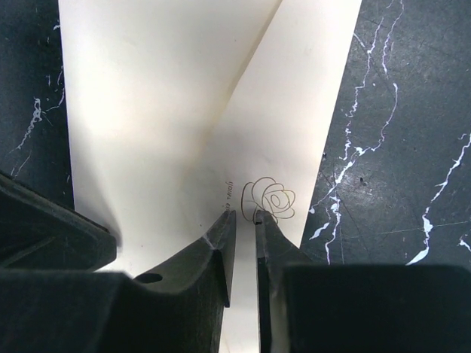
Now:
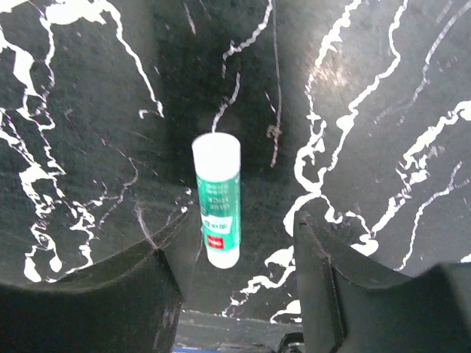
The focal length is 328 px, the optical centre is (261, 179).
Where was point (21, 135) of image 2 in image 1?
out of view
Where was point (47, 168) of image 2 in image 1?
out of view
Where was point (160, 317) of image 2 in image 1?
on the gripper
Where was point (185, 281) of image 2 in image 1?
on the gripper
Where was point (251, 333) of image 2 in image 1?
out of view
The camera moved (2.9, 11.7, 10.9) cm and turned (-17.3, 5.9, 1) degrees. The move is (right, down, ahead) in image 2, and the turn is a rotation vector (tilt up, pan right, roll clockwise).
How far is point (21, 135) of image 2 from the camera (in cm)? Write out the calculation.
Match in image 1: out of view, so can't triangulate
Depth ≈ 14.2 cm
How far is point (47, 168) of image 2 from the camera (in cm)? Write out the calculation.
Match in image 1: out of view, so can't triangulate
Depth ≈ 15.4 cm
